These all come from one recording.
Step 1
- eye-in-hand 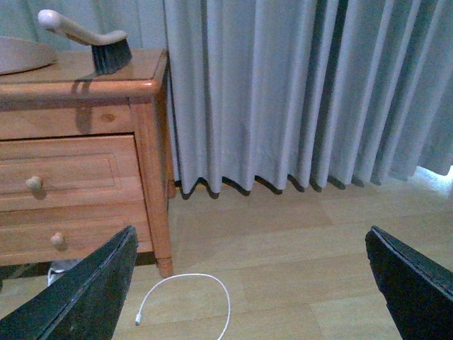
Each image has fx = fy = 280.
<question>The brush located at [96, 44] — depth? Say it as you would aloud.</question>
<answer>forty-seven centimetres</answer>
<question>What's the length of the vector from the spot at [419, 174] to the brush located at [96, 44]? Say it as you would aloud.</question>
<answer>one hundred twenty-seven centimetres</answer>
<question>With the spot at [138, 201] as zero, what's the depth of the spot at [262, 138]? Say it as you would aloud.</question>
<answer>thirty-six centimetres</answer>
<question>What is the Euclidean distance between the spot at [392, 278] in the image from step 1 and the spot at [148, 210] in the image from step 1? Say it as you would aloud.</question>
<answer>fifty-three centimetres</answer>
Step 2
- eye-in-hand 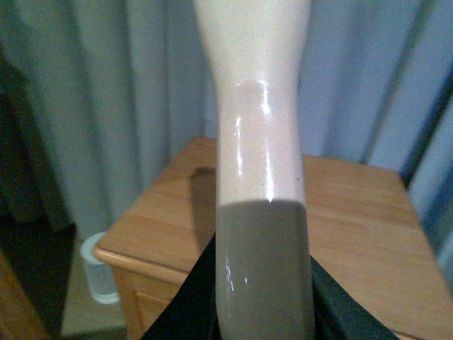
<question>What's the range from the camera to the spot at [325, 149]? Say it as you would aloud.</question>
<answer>sixty-five centimetres</answer>
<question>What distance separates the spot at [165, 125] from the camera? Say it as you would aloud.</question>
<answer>sixty-nine centimetres</answer>
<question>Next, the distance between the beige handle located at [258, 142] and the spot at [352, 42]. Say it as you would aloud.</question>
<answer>fifty-seven centimetres</answer>
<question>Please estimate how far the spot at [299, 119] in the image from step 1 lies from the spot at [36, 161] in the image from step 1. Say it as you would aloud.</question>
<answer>seventy centimetres</answer>
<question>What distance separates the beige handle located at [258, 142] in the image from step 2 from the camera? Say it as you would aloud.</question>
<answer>seven centimetres</answer>
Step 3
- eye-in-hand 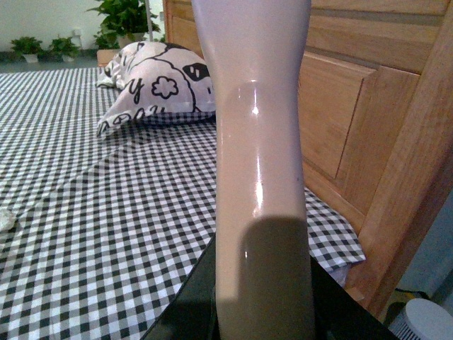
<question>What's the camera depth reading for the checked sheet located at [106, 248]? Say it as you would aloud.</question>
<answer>forty-two centimetres</answer>
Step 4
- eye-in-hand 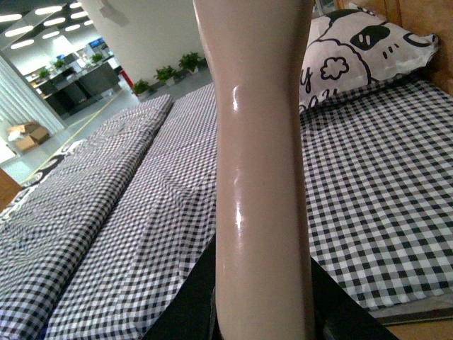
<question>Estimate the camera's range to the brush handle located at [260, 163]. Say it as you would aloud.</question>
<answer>seven centimetres</answer>
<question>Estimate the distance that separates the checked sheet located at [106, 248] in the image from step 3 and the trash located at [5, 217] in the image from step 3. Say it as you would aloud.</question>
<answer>nineteen centimetres</answer>
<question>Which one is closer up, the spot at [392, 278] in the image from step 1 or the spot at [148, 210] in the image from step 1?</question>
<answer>the spot at [392, 278] in the image from step 1</answer>
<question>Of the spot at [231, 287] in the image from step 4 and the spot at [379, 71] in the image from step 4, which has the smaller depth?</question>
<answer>the spot at [231, 287] in the image from step 4</answer>
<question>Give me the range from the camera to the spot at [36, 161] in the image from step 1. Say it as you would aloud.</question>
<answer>fifty centimetres</answer>
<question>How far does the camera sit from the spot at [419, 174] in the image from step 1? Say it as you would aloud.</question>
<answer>one hundred eighteen centimetres</answer>
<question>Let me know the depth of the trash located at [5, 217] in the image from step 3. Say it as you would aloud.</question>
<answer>forty-six centimetres</answer>
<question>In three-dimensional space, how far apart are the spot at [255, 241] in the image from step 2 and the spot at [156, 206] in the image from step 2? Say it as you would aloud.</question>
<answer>forty-six centimetres</answer>
